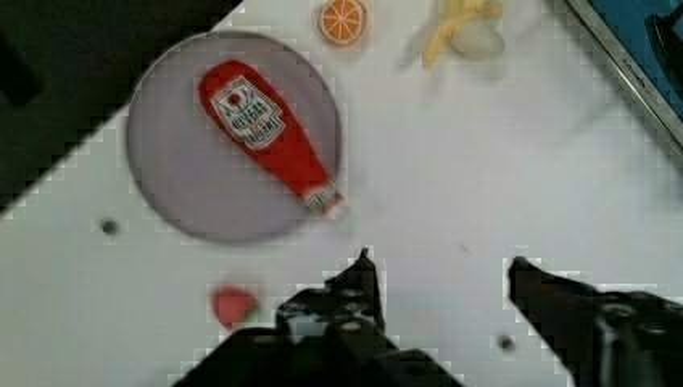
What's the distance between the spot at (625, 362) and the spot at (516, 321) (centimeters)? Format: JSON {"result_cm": 51.1}
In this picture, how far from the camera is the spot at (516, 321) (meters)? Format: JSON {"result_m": 0.591}
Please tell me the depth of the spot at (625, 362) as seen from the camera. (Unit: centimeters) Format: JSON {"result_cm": 11.3}
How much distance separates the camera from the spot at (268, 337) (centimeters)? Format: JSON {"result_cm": 10.4}
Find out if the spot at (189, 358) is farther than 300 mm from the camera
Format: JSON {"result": true}
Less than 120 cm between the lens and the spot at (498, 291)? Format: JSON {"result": true}
